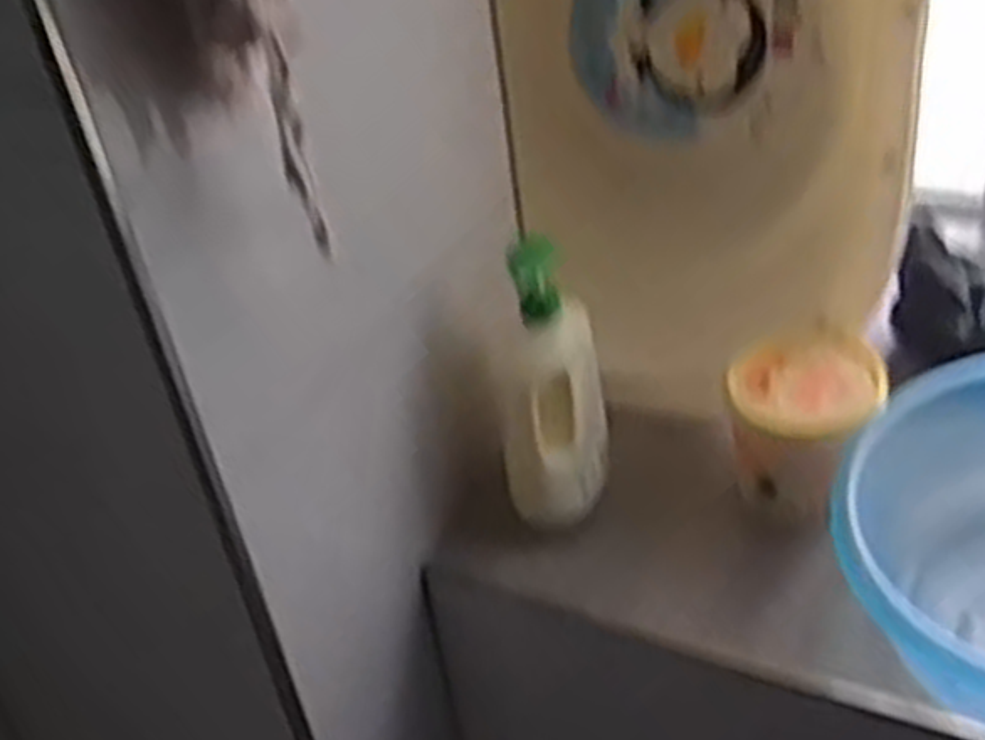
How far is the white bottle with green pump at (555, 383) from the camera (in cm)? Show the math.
Opposite edges: (541, 235), (541, 532)
Actual span ≈ 25.3 cm
Span in the image = 532 − 235 = 297 px
Focal length ≈ 1310 px
Distance = focal length × actual span / span in the image = 1310 × 25.3 / 297 = 111.6 cm
